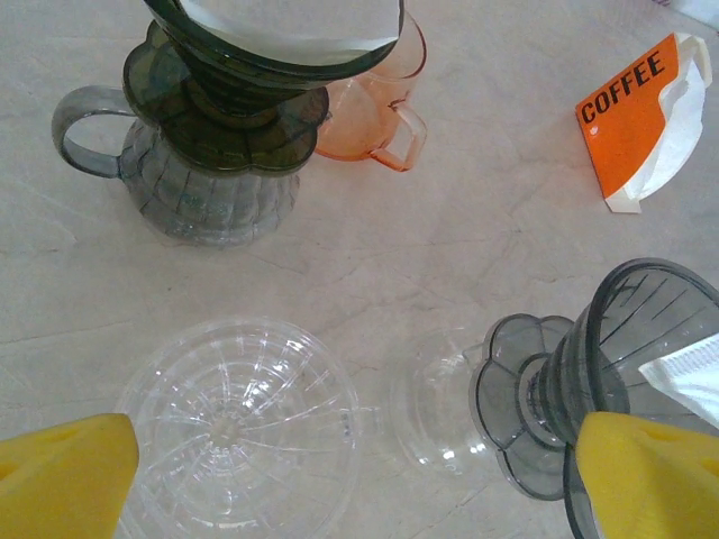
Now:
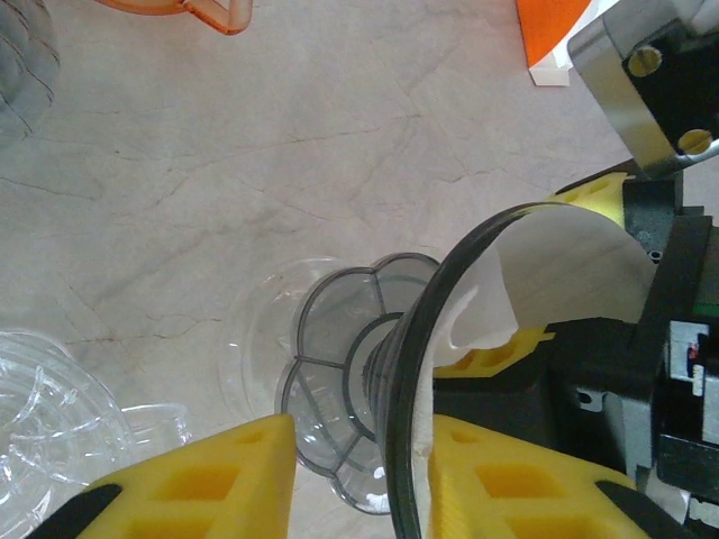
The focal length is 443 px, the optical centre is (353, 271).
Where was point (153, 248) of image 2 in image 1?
[336, 310]
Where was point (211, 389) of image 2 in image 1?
[369, 423]
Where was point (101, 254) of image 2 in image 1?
[304, 310]
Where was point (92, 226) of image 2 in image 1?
[300, 291]
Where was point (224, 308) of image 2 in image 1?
[380, 360]
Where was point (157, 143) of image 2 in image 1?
[343, 239]
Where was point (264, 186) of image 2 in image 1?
[410, 274]
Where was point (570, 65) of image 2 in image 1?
[640, 197]
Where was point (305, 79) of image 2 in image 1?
[437, 202]
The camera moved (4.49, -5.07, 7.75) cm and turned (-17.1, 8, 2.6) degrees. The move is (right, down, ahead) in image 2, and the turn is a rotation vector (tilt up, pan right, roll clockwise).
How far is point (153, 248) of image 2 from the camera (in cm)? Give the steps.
Same point in image 1: (336, 310)
Lens distortion: small
With the camera's turn undone = (336, 310) rotated by (17.1, -8, -2.6) degrees = (271, 178)
Shift in x = 271 − 153 = 118 px
Pixels from centre = 271 − 353 = -82 px
Depth = (focal length × move right − pixels from centre × move ahead) ÷ shift = (443 × 4.49 − (-82) × 7.75) ÷ 118 = (1989.07 − (-635.5)) ÷ 118 = 2624.57 ÷ 118 = 22.2 cm
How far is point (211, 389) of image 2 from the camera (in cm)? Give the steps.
Same point in image 1: (369, 423)
Lens distortion: small
With the camera's turn undone = (369, 423) rotated by (17.1, -8, -2.6) degrees = (311, 286)
Shift in y = 286 − 389 = -103 px
Pixels from centre = 286 − 271 = 15 px
Depth = (focal length × move down − pixels from centre × move ahead) ÷ shift = (443 × (-5.07) − 15 × 7.75) ÷ (-103) = (-2246.01 − 116.25) ÷ (-103) = -2362.26 ÷ (-103) = 22.9 cm
